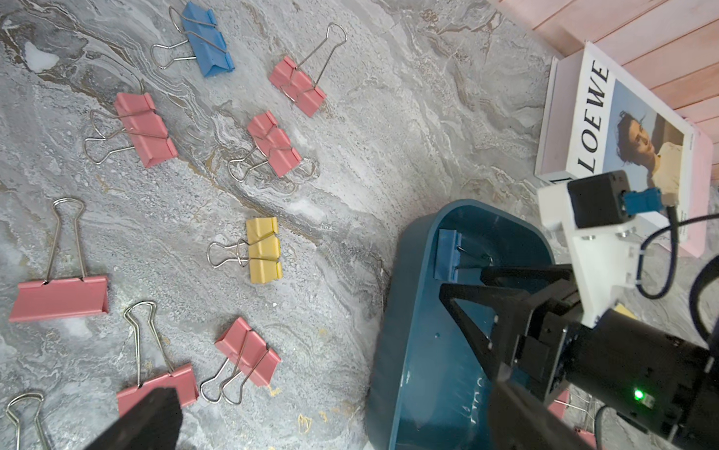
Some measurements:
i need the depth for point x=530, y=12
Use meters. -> About 0.465 m.
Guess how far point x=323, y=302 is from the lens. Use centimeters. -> It's roughly 30.6 cm from the lens.
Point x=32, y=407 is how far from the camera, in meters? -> The camera is 0.210 m from point x=32, y=407.
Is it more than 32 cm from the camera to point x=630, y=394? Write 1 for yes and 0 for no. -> 0
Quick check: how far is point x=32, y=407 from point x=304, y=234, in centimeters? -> Looks like 22.0 cm.
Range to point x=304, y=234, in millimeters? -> The camera is 300 mm from point x=304, y=234.
